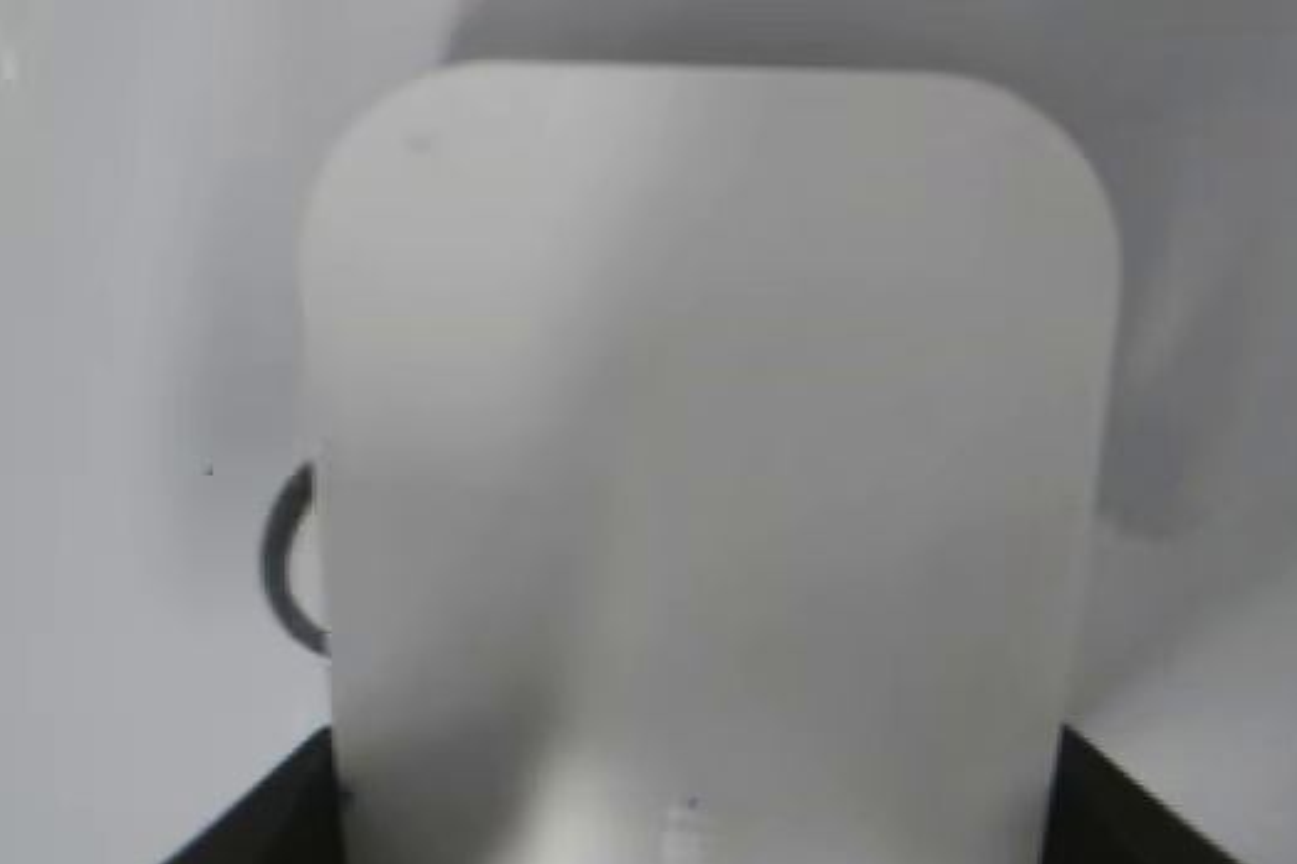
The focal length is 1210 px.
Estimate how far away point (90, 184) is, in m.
0.126
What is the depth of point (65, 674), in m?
0.151
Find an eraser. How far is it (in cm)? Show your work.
Position in the image: (699, 548)
Opposite edges: (330, 623), (1072, 623)
Size in pixels = 1072 − 330 = 742 px
Physical size ≈ 6.4 cm
Distance from the camera = focal length × physical size / size in pixels = 1210 × 6.4 / 742 = 10.4 cm
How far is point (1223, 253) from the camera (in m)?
0.119
